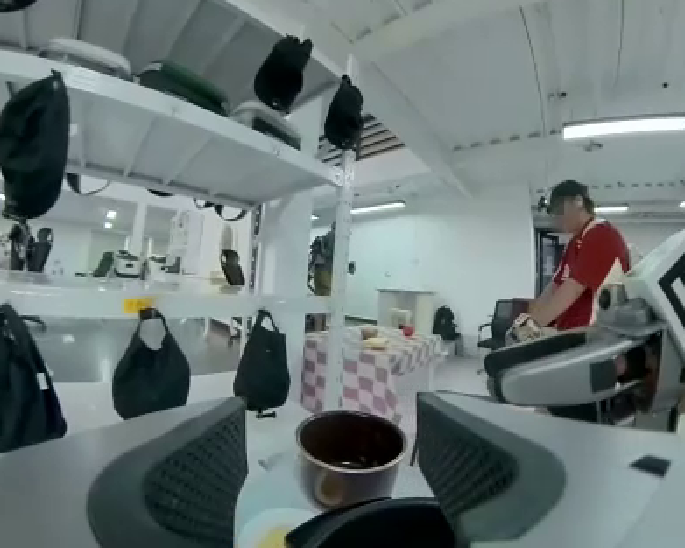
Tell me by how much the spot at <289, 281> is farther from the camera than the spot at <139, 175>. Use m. 0.43m
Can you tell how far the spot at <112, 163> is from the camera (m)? 0.70m
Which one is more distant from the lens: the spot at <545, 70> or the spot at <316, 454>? the spot at <545, 70>
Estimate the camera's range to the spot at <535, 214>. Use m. 3.81m
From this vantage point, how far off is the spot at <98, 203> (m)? 3.68m
